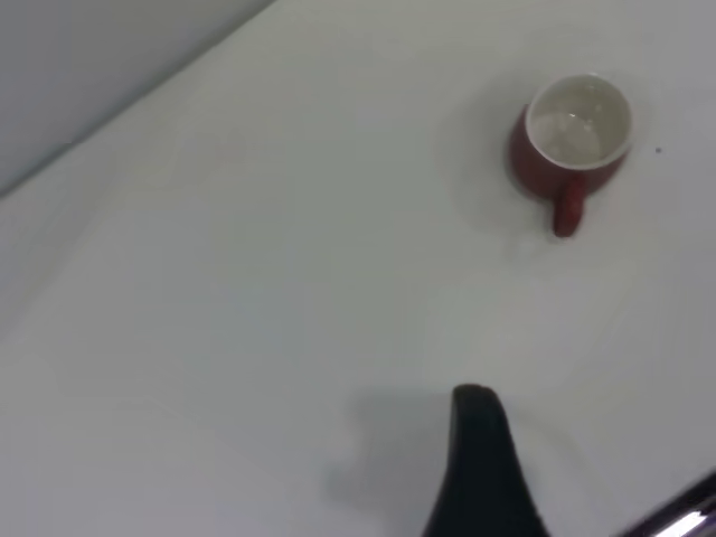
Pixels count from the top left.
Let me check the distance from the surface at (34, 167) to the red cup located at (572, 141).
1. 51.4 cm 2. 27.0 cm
1. 51.4 cm
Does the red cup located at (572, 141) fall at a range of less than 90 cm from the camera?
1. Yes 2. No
1. Yes
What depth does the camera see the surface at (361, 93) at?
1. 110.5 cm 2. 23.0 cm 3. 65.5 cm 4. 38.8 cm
3. 65.5 cm
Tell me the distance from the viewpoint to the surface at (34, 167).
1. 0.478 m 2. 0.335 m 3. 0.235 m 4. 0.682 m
4. 0.682 m
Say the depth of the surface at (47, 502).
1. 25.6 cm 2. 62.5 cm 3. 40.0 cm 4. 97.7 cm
2. 62.5 cm
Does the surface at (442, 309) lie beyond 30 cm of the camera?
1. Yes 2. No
1. Yes
